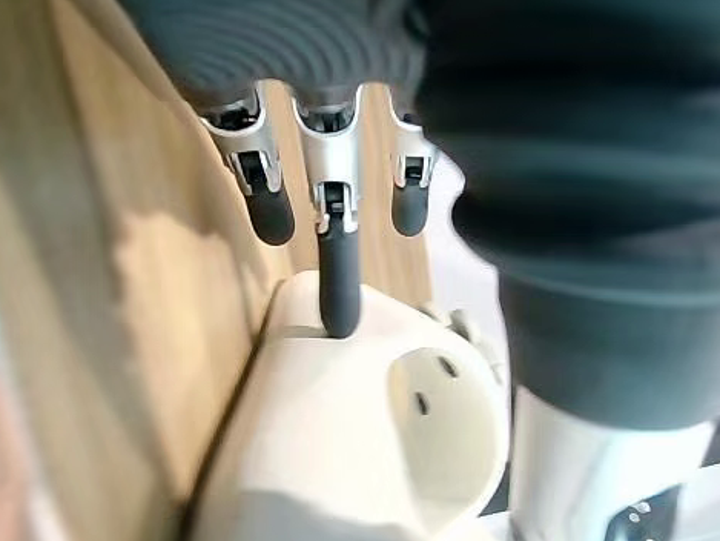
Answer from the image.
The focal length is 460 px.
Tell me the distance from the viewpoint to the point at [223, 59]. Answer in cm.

About 7.3 cm.

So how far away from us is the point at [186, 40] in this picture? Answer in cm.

It's 7.0 cm away.

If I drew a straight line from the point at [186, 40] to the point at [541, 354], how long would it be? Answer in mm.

Roughly 67 mm in a straight line.

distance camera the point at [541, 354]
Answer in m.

Roughly 0.062 m.

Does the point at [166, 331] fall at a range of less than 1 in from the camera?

no

